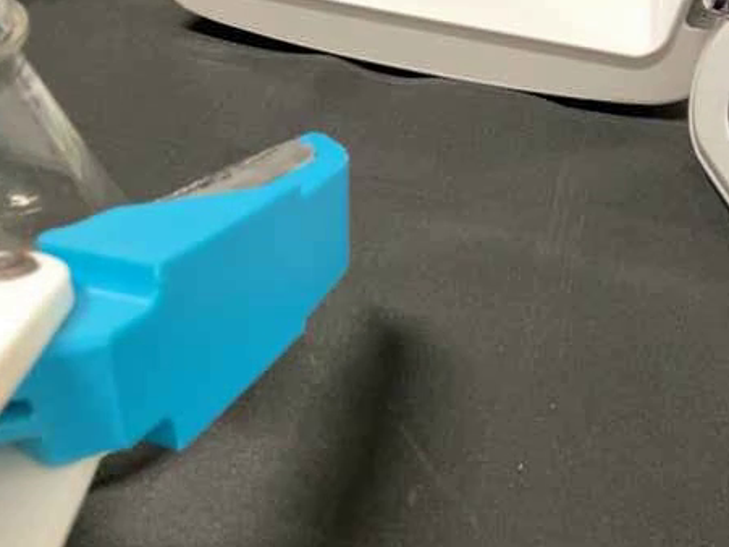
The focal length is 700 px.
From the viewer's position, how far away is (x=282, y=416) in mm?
201

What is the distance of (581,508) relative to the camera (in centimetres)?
18.7

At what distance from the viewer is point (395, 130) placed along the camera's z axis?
0.996ft

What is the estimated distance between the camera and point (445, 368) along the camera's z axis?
216 millimetres

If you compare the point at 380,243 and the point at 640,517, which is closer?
the point at 640,517

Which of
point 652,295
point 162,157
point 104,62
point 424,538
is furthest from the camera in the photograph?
point 104,62

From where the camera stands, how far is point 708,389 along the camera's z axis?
0.710ft

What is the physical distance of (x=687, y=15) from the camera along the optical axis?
28.7 centimetres

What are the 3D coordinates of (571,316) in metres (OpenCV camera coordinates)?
(0.068, 0.014, 0.234)

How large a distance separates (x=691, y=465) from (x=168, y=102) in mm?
246

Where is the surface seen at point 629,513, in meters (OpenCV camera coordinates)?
(0.070, 0.063, 0.187)

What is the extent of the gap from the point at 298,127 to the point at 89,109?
0.090 m

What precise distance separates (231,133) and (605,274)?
15.9 cm

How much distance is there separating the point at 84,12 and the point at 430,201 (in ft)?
0.716

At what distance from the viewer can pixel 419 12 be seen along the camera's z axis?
1.043 feet

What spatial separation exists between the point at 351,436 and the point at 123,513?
63mm

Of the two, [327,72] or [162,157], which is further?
[327,72]

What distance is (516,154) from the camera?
0.968 feet

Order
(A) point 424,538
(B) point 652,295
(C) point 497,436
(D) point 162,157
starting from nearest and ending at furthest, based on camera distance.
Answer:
(A) point 424,538
(C) point 497,436
(B) point 652,295
(D) point 162,157

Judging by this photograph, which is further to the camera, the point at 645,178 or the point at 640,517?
the point at 645,178

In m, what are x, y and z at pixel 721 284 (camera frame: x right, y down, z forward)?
(0.123, 0.004, 0.248)

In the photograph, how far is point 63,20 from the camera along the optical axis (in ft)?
1.166
